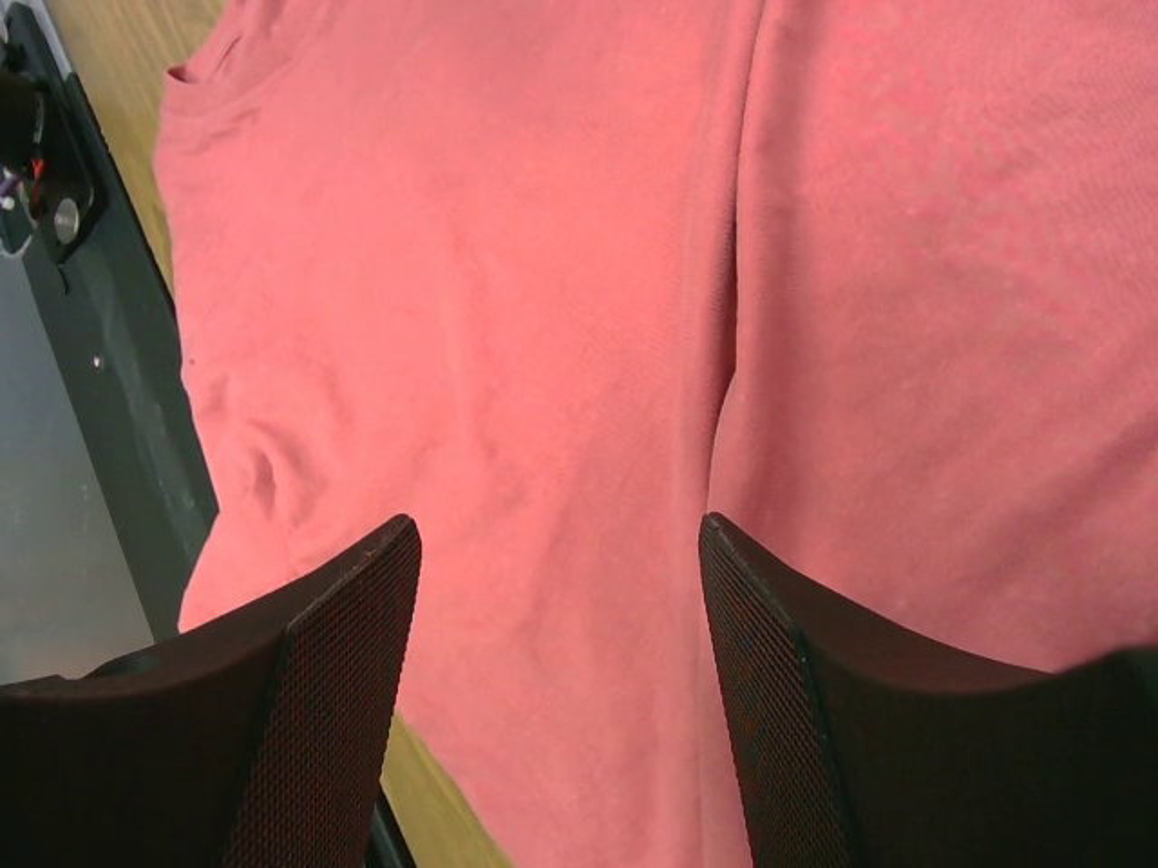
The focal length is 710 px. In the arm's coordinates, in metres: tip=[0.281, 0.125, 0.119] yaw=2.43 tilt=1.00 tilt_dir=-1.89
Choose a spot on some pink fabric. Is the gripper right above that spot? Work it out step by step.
Pink fabric: at (549, 279)
Spot straight below the gripper: (723, 501)
Gap right in the image ≈ -0.069 m
Gap up in the image ≈ 0.085 m
Image right, in the arm's axes = (cos(yaw), sin(yaw)) = (cos(2.43), sin(2.43)) = (-0.757, 0.653)
Image up, in the arm's axes = (-sin(yaw), cos(yaw)) = (-0.653, -0.757)
Move = gap right × image right + gap up × image up = -0.069 × (-0.757, 0.653) + 0.085 × (-0.653, -0.757) = (-0.003, -0.109) m
Target = tip + move = (0.281, 0.125) + (-0.003, -0.109) = (0.278, 0.016) m
Distance to move = √((-0.003)² + (-0.109)²) = 0.109 m
Lined up (within 0.02 m)? 0.109 ≥ 0.02, so no
